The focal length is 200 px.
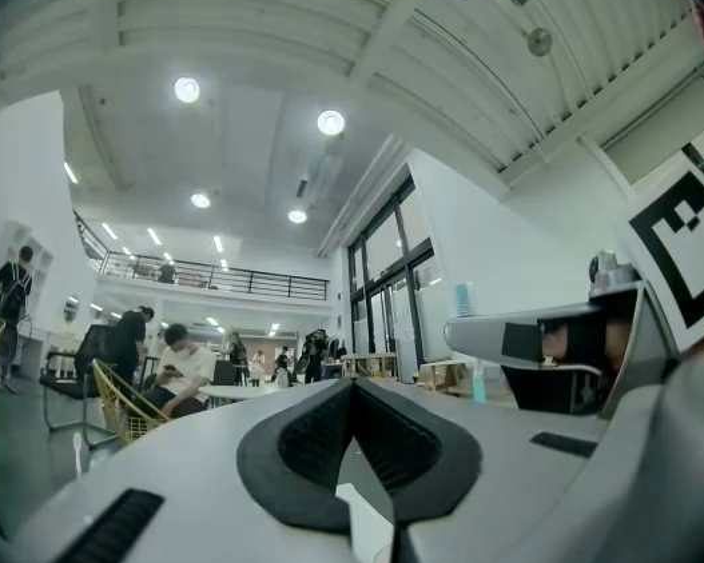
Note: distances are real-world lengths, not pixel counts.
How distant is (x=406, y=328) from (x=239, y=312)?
14.990ft

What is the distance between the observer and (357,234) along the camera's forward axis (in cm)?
572.9

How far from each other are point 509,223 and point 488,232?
281 mm

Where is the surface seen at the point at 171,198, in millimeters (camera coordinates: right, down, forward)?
(-5237, -2419, 4434)

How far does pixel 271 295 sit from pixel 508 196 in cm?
555.3

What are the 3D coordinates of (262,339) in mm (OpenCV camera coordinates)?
(-3015, 1968, 6334)

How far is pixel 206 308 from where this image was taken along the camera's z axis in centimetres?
491.4

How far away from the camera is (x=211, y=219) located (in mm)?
5362

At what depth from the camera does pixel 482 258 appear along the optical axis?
214.3cm

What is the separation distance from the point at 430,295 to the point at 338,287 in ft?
10.824

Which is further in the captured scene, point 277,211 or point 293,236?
point 293,236

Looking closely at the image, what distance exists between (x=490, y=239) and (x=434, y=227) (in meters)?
0.953

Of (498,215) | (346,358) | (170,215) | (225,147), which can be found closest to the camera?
(498,215)

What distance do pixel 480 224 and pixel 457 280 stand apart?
76.6 cm

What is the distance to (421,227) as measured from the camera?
143.68 inches

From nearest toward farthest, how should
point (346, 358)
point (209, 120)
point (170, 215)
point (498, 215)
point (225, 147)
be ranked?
point (498, 215), point (346, 358), point (209, 120), point (225, 147), point (170, 215)

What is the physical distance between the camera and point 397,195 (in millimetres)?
4313

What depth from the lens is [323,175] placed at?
455.0cm

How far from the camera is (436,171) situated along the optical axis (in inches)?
113.59

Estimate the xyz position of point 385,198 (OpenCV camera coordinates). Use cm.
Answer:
(78.3, -196.2, 447.8)

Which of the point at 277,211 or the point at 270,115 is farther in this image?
the point at 277,211

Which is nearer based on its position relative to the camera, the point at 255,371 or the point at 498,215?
the point at 498,215

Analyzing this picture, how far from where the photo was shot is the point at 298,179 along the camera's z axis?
4.723 m
